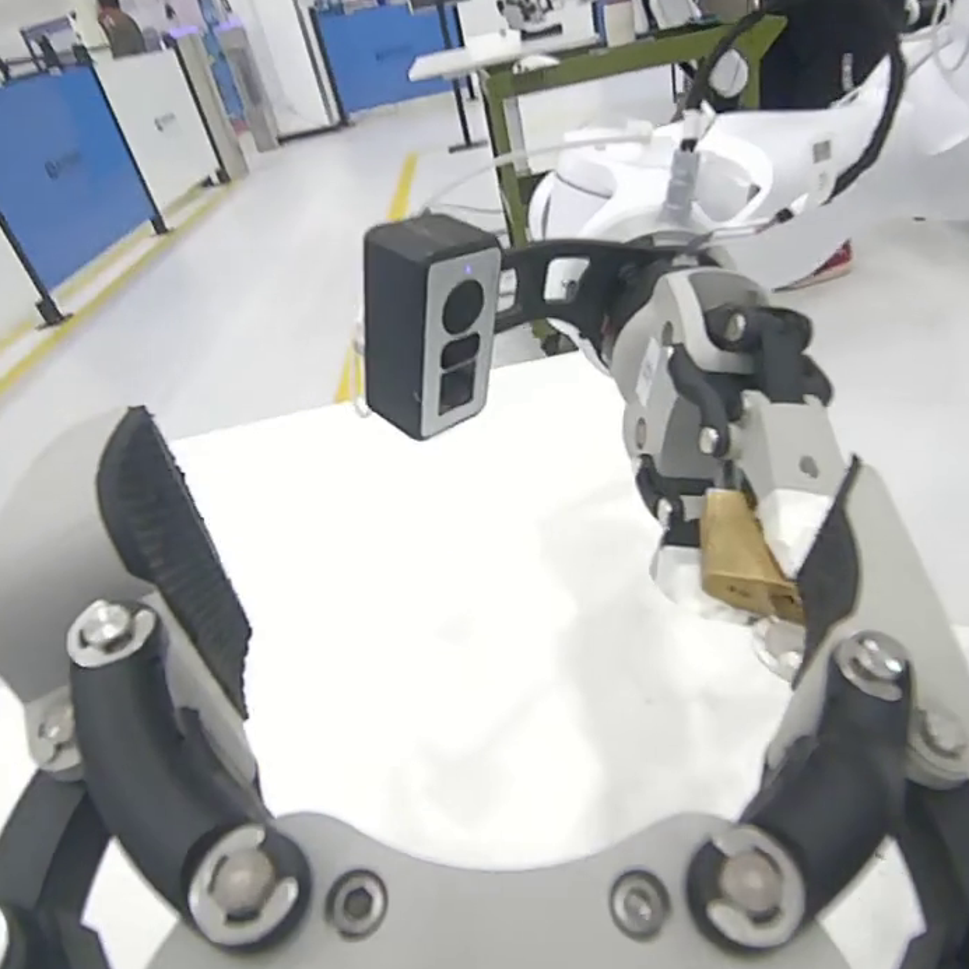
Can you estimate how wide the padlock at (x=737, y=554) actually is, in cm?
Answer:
About 1.9cm across.
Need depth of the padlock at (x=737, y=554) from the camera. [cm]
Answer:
The camera is 16.4cm from the padlock at (x=737, y=554).
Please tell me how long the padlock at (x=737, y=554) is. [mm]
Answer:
About 34mm, I think.
